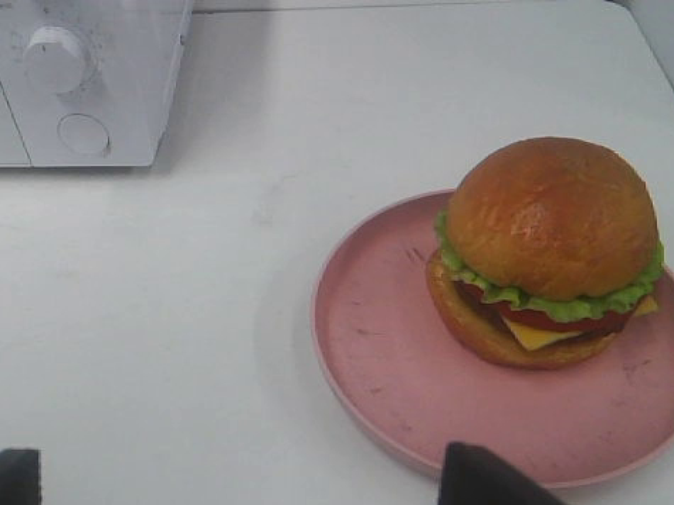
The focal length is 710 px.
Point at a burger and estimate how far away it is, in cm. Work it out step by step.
Position in the image: (545, 263)
Endpoints: (544, 138), (544, 368)
Apparent span = 368 - 138 = 230 px
Real span ≈ 12.1 cm
Depth = focal length · real span / apparent span = 710 · 12.1 / 230 = 37.4 cm
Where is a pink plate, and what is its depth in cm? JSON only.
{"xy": [581, 424], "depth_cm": 37.3}
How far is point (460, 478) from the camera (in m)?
0.109
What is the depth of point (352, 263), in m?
0.446
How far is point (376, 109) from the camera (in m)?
0.566
